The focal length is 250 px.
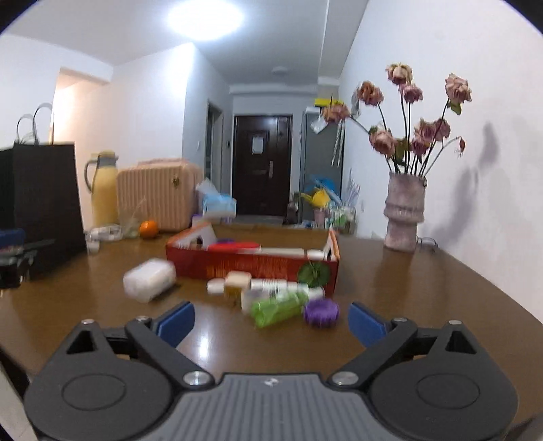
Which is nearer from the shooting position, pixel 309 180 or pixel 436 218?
pixel 436 218

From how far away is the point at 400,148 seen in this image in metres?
0.611

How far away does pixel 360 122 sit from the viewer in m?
2.020

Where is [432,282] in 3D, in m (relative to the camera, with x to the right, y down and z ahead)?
(0.361, 0.083, 0.482)

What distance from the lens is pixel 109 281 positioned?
430 mm

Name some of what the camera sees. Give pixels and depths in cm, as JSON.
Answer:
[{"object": "frosted white case", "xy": [146, 278], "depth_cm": 37.9}, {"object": "green bottle", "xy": [278, 308], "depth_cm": 34.1}, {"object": "purple round lid", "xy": [320, 312], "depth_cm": 33.9}, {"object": "small yellow bottle", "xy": [236, 283], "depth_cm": 39.4}, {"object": "red cardboard box", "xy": [258, 264], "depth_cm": 43.3}]

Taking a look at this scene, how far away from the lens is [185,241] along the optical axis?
0.518 m

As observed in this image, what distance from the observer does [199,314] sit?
0.356 m

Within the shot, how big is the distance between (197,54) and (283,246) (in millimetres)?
3384

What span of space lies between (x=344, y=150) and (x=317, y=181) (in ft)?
1.970

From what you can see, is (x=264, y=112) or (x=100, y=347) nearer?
(x=100, y=347)

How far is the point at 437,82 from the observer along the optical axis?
0.665 m

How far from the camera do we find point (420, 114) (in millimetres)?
872

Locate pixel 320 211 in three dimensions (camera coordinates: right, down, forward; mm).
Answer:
(535, -375, 2765)

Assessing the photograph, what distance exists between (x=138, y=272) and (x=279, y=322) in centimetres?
25.2

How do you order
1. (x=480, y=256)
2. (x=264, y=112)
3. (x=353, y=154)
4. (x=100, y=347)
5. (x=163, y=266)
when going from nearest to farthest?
(x=100, y=347)
(x=163, y=266)
(x=480, y=256)
(x=353, y=154)
(x=264, y=112)

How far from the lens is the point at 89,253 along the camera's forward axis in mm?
572

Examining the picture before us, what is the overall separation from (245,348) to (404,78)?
693mm
